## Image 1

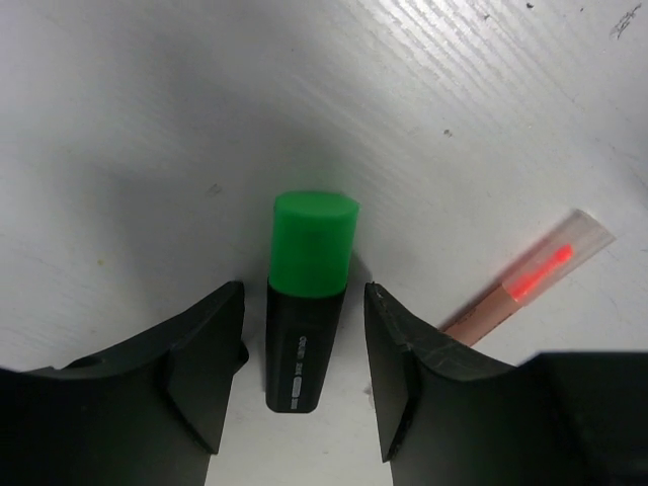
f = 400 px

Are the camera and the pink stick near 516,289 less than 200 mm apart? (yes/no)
Yes.
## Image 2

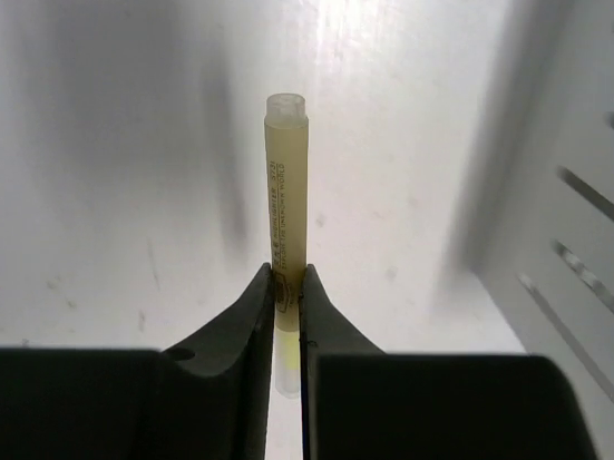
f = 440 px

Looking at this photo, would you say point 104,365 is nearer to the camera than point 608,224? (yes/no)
Yes.
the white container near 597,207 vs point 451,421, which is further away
white container near 597,207
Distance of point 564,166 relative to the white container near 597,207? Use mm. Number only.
27
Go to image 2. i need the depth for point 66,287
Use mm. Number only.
246
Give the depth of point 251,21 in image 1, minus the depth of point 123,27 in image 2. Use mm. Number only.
-72
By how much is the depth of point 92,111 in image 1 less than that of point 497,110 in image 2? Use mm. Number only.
106
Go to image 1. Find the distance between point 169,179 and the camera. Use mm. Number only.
125
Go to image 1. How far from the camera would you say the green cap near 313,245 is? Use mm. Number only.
123
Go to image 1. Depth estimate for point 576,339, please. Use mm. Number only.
175
